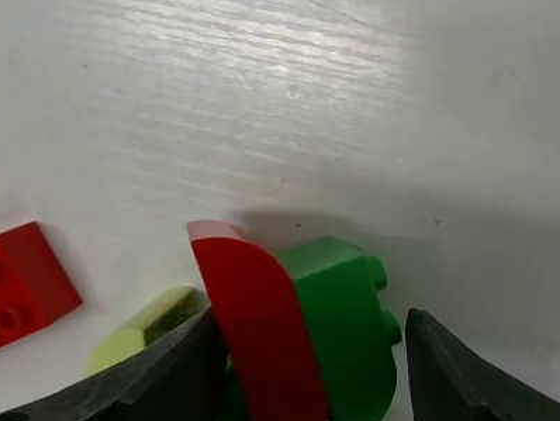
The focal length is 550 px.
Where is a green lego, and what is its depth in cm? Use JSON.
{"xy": [338, 280], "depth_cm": 13.4}
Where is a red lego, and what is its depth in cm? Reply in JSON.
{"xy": [6, 287], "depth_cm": 16.5}
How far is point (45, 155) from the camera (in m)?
0.17
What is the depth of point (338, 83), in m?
0.15
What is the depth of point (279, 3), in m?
0.14
